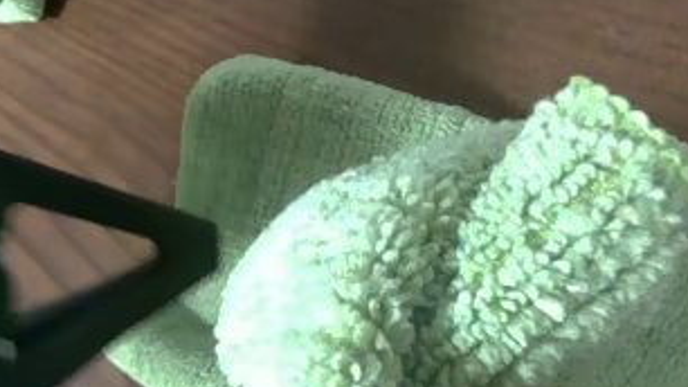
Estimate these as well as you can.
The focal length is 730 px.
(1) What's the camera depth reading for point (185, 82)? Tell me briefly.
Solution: The distance from the camera to point (185, 82) is 26.8 cm.
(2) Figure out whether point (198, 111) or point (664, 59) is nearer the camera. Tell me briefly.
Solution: Weighing point (664, 59) against point (198, 111) for camera distance, the nearer is point (664, 59).
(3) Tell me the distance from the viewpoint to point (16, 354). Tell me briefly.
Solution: From the viewpoint of this photo, point (16, 354) is 15.8 cm away.
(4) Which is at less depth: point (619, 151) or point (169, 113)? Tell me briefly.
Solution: Point (619, 151) and point (169, 113) differ in depth, and the closer of them is point (619, 151).
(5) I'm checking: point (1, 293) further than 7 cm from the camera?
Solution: yes
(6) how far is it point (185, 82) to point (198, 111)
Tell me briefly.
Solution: The 3D distance between point (185, 82) and point (198, 111) comes to 4.3 cm.
